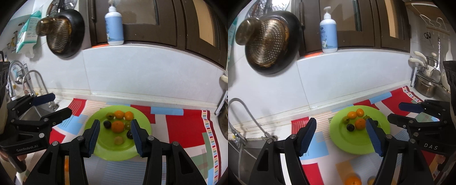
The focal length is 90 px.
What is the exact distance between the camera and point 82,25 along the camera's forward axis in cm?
21.4

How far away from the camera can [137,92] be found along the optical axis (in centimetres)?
34.2

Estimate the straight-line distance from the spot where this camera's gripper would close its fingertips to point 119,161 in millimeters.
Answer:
137

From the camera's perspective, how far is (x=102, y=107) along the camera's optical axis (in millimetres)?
370

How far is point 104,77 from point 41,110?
474 mm

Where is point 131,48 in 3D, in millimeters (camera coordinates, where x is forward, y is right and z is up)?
(250, 52, 159)

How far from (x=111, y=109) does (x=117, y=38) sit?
26.6cm

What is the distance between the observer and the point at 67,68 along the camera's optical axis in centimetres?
35.2

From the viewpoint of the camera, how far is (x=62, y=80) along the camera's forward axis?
41.0 centimetres

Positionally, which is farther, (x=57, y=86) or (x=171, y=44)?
(x=57, y=86)

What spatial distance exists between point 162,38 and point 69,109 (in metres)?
0.371

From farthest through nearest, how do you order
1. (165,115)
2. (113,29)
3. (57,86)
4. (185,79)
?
(57,86)
(165,115)
(185,79)
(113,29)

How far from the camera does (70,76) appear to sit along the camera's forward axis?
0.379m

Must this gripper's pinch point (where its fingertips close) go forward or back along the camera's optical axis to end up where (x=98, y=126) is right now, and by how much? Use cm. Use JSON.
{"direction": "back", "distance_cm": 2.4}

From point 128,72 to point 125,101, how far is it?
0.119m

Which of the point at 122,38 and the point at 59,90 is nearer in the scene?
the point at 122,38

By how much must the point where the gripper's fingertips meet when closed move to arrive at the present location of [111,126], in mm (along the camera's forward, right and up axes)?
(139, -13, -56)

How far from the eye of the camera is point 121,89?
0.354m

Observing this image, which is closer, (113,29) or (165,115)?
(113,29)

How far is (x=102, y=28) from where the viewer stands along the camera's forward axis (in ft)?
0.905

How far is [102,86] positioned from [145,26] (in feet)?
1.024

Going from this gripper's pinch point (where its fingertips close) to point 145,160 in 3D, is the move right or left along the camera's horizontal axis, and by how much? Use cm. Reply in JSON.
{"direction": "right", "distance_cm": 8.4}

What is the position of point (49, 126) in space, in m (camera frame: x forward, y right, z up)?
(0.086, -0.085, -0.038)

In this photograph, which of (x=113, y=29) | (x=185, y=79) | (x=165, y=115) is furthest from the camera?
(x=165, y=115)

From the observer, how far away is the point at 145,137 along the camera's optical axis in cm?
7.8

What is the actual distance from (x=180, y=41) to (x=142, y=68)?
21.7 centimetres

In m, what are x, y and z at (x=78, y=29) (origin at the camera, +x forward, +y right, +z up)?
(0.214, -0.129, 0.237)
